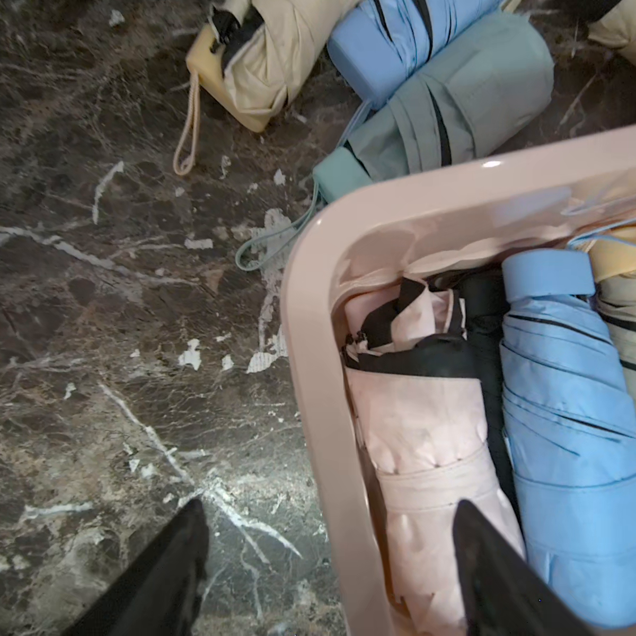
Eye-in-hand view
**Question:** To move the pale pink storage box at (430,221) off the picture by the shortest route, should it be slid right or left?
**Answer:** right

**Question:** If the pale pink storage box at (430,221) were pushed directly toward the centre of the photo, which way would it move in the image, left or right?
**Answer:** left

